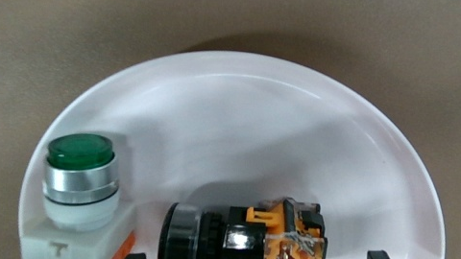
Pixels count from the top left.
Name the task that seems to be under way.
Probably picking up a part
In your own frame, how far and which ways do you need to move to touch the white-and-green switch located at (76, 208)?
70 millimetres to the left, 28 millimetres up, 16 millimetres back.
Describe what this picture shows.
A round white dish on a brown surface holds a green-topped push button with a white base and a black-and-orange component lying on its side.
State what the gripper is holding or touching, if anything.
The gripper doesn't appear to be holding anything; only what look like its dark tips show at the bottom edge.
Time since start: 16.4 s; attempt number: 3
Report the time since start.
16.4 s
